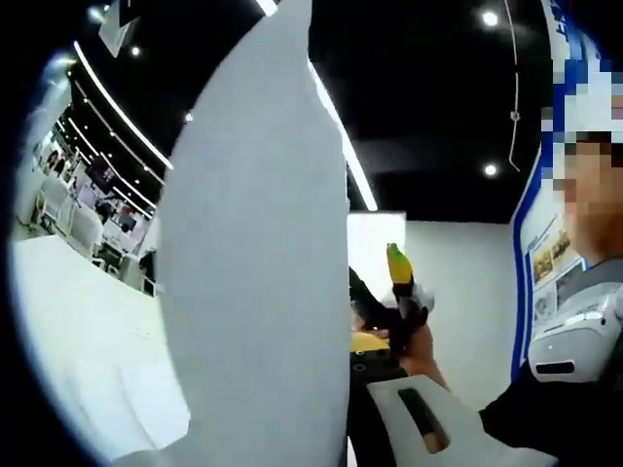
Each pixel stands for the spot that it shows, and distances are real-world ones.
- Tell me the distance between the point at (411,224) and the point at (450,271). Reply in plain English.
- ~89 centimeters
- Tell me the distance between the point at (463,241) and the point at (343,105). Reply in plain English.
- ~224 centimeters
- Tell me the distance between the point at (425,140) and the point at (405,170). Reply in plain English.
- ~54 centimeters
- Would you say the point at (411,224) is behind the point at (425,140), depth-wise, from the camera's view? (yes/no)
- yes
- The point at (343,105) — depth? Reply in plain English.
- Roughly 187 centimeters.
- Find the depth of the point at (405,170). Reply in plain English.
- 242 centimeters from the camera.
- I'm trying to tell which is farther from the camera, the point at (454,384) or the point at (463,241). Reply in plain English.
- Looks like the point at (463,241).
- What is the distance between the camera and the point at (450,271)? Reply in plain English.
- I'd estimate 222 centimeters.
